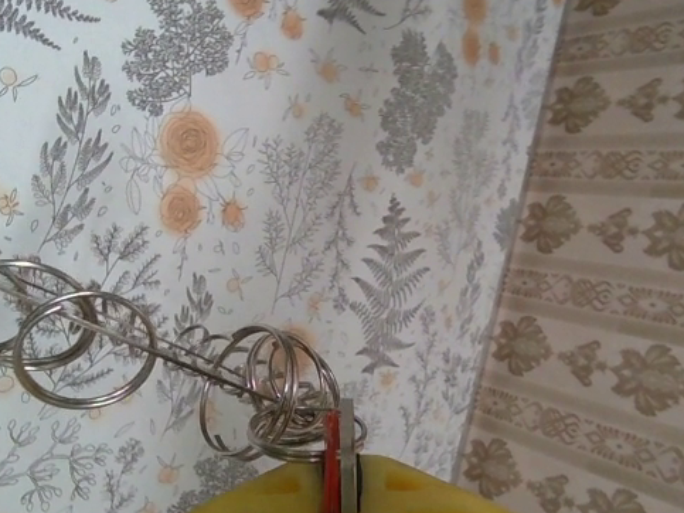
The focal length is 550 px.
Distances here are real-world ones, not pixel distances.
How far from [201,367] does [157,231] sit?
0.319ft

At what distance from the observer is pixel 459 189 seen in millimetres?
544

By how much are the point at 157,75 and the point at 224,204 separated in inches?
3.50

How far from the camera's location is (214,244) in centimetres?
36.8

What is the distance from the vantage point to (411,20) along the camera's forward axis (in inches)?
18.47

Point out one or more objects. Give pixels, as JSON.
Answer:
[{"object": "key", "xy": [332, 454]}]

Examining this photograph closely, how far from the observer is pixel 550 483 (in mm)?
568

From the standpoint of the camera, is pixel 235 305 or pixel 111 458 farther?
pixel 235 305

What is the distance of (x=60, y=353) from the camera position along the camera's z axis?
29.6cm

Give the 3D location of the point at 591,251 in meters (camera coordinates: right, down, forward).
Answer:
(0.266, -0.005, 0.595)

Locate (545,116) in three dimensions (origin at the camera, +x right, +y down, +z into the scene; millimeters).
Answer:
(242, -165, 665)

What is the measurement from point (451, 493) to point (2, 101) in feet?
0.968

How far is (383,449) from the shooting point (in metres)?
0.515

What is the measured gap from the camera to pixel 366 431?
0.486 meters

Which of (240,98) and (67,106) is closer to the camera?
(67,106)

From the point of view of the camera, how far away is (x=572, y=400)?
0.572m

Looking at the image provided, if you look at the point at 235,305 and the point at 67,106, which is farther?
the point at 235,305

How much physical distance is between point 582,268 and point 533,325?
3.20 inches
